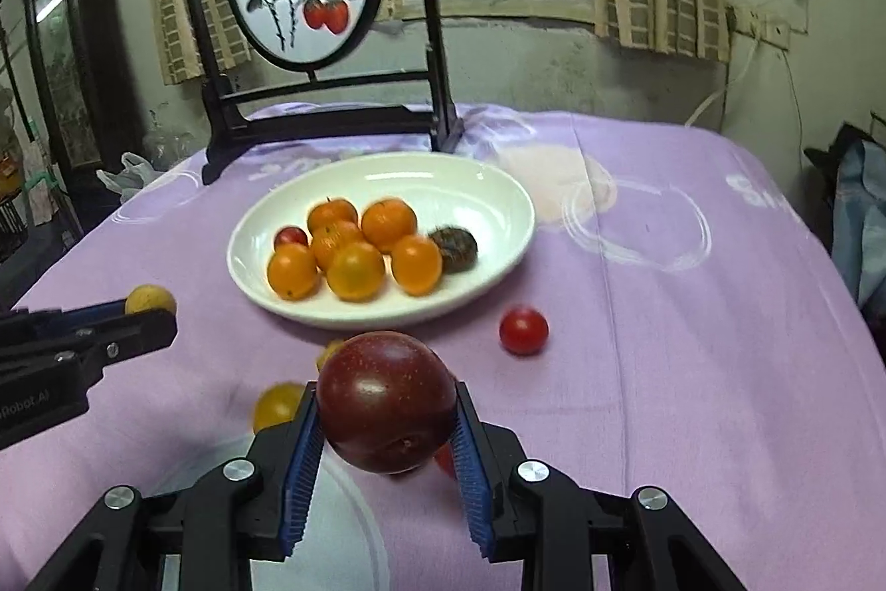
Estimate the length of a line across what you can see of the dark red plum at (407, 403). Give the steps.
Actual size ~ 3.6 cm
Edge pixels: (318, 403), (456, 403)
Size in the image = 456 - 318 = 138 px
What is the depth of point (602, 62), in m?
0.816
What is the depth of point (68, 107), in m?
1.191
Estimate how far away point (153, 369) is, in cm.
27.4
